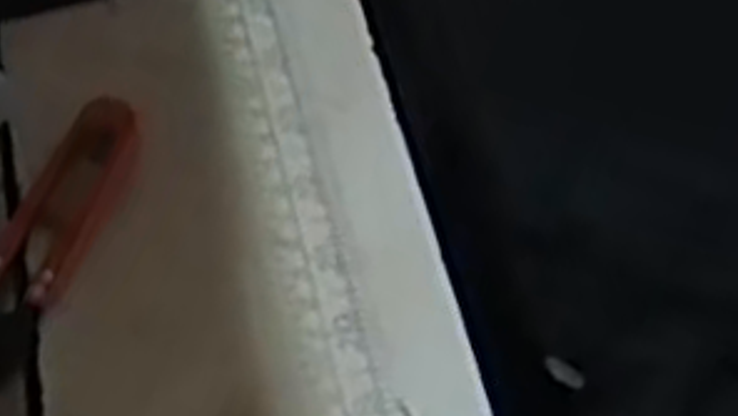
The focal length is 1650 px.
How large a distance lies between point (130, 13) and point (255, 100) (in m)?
0.054

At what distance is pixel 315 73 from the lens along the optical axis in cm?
47.8

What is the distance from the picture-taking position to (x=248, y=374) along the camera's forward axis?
0.414 metres

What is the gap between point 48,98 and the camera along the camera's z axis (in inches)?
18.40

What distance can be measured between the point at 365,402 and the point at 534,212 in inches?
6.80

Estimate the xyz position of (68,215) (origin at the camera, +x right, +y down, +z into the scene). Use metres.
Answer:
(-0.081, 0.002, 0.441)

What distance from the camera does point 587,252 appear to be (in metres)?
0.562

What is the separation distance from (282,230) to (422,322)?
4.9 cm

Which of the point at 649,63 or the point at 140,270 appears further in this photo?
the point at 649,63

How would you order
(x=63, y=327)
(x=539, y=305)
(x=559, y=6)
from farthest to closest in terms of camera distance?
(x=559, y=6), (x=539, y=305), (x=63, y=327)

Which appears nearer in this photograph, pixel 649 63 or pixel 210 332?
pixel 210 332

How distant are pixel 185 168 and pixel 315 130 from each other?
40 millimetres

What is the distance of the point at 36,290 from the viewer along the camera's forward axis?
1.392 ft

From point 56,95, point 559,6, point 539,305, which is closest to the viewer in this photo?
point 56,95

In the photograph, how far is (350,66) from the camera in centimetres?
48.3

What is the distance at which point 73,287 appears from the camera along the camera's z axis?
42.4 centimetres

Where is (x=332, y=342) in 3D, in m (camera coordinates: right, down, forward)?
(-0.009, 0.034, 0.423)

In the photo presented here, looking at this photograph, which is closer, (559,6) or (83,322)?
(83,322)

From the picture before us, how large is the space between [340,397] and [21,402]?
7.9 cm

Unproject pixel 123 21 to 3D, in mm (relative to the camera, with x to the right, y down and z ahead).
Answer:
(-75, -57, 496)

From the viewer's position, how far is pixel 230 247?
44.0 cm

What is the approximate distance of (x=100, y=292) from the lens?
42.4 cm

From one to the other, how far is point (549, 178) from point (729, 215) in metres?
0.068
